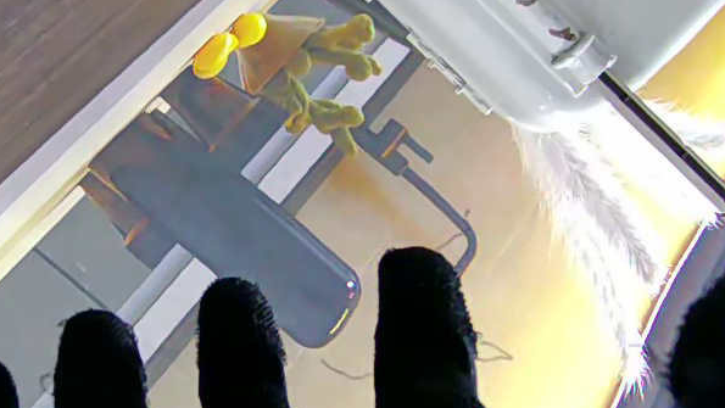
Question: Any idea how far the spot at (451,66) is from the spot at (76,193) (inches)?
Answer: 12.9 inches.

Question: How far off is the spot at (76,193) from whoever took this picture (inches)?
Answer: 21.2 inches.

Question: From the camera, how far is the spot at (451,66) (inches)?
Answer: 16.0 inches.

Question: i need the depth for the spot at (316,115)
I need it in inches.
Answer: 24.6 inches.

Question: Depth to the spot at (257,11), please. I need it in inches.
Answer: 24.7 inches.

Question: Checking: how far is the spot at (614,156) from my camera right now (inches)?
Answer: 27.8 inches.

